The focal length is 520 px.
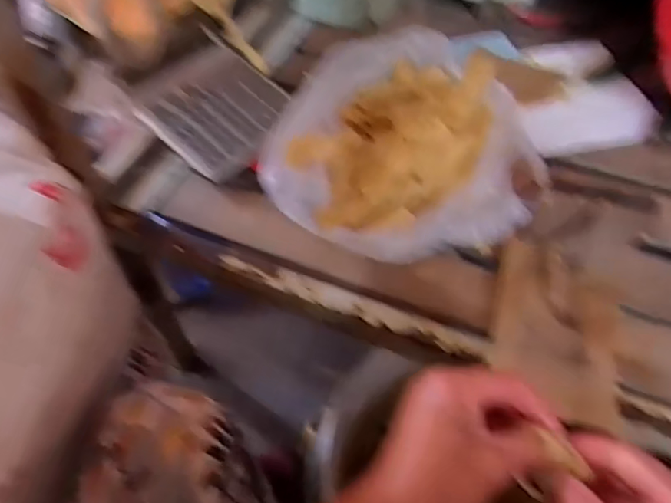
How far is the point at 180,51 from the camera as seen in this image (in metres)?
0.53

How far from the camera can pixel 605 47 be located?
0.60 meters

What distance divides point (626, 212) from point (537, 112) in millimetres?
219

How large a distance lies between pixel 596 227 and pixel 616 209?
0.061 ft

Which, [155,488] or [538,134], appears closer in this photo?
[155,488]

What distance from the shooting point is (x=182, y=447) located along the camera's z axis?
0.28 meters

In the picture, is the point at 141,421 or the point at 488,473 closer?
the point at 488,473

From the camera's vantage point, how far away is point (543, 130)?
1.775 ft

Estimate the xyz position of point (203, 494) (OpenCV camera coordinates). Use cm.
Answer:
(-7.0, 12.9, 27.5)

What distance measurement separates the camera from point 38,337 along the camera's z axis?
23.9 centimetres

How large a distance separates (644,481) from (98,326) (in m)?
0.31

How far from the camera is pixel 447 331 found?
40.6 centimetres

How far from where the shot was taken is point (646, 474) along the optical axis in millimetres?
262

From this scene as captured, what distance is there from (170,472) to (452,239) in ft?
0.85

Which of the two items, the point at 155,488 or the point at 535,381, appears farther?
the point at 535,381

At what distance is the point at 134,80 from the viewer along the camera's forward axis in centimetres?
50.6

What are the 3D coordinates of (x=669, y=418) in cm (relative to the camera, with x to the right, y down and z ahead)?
(23.4, 11.7, 36.3)

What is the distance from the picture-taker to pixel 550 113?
0.55 meters

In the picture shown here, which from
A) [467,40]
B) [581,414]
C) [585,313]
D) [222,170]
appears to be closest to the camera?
[581,414]

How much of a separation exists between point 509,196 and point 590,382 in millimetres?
152

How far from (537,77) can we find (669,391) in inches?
13.90

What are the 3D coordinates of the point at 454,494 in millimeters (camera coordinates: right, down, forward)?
(57, 118, 251)

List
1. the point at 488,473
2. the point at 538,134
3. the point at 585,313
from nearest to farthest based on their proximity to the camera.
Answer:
the point at 488,473 → the point at 585,313 → the point at 538,134
